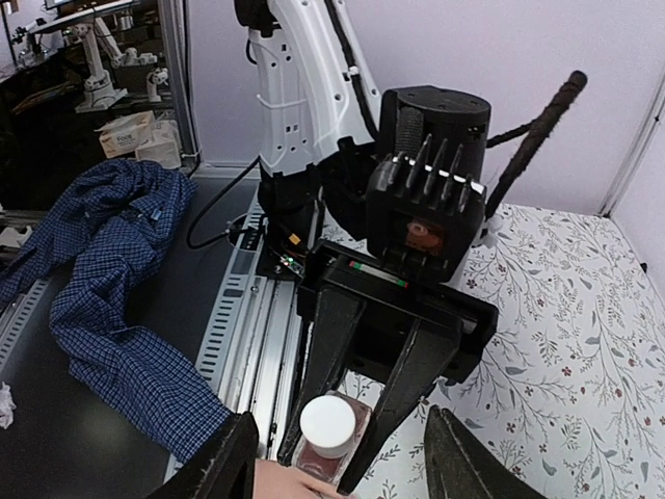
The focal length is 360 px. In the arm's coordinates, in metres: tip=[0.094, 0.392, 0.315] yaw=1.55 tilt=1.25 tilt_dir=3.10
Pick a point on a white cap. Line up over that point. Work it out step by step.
White cap: at (326, 418)
Going straight down, the gripper lands at: (338, 428)
Offset right in the picture ≈ -0.004 m
Offset up in the picture ≈ 0.002 m
Picture right, in the arm's axes = (cos(yaw), sin(yaw)) = (cos(1.55), sin(1.55)) = (0.021, 1.000)
Picture up, in the arm's axes = (-sin(yaw), cos(yaw)) = (-1.000, 0.021)
Move = offset right × picture right + offset up × picture up = -0.004 × (0.021, 1.000) + 0.002 × (-1.000, 0.021) = (-0.002, -0.004) m
New position = tip + move = (0.094, 0.392) + (-0.002, -0.004) = (0.092, 0.388) m
Length of the move = √((-0.002)² + (-0.004)²) = 0.004 m
Lined up already (within 0.02 m)? 0.004 < 0.02, so yes
